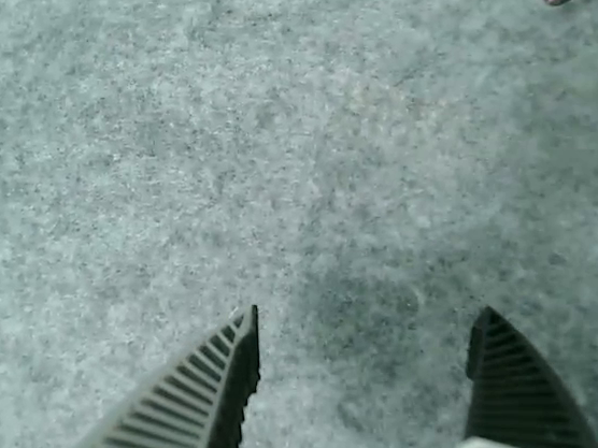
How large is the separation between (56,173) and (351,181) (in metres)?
0.09

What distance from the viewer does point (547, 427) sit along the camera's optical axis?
0.272 feet

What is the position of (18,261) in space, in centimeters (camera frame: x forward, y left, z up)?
(15.7, 8.9, -1.2)

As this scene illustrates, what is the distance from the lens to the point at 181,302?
149 mm

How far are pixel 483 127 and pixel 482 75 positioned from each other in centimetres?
1.5

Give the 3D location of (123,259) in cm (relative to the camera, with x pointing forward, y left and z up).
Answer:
(15.3, 5.5, -1.1)

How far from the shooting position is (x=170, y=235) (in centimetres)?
15.1

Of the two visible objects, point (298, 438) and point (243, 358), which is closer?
point (243, 358)

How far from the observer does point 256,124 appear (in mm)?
150

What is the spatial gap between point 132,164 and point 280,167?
0.153ft

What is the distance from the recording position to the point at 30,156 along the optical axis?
0.16 metres

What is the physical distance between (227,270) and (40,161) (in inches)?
2.77

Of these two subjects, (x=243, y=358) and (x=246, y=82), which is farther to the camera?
(x=246, y=82)

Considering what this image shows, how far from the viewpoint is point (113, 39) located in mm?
158

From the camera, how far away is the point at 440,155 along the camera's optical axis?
14.2cm

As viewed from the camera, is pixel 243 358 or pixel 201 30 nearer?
pixel 243 358

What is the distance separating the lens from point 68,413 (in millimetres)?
151

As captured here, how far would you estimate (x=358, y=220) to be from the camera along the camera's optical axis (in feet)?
0.47

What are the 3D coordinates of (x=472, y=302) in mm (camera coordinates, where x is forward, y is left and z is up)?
(138, -50, -23)

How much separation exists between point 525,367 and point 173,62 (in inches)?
5.12

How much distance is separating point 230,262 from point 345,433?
0.06 m
